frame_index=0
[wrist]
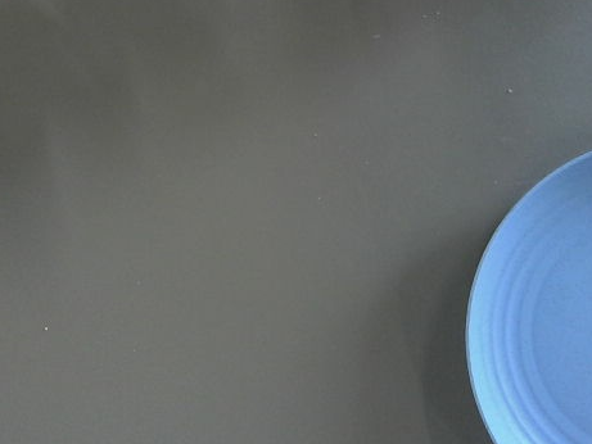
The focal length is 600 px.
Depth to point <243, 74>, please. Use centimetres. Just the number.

37.3

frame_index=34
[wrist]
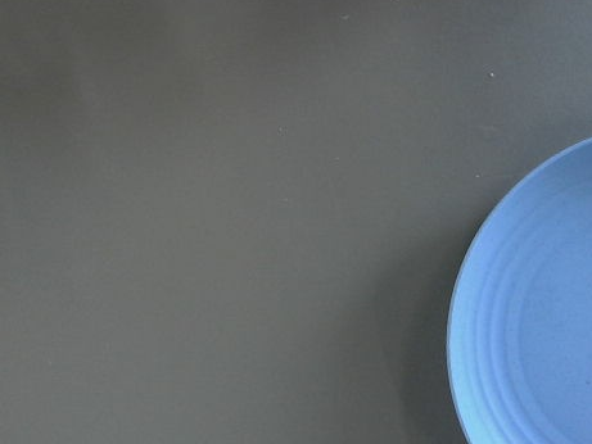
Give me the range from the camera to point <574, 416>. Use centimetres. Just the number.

32.9

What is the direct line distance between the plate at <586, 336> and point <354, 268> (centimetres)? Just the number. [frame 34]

13.0

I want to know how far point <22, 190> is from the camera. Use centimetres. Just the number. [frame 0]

36.9

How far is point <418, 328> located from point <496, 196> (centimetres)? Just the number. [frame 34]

8.5

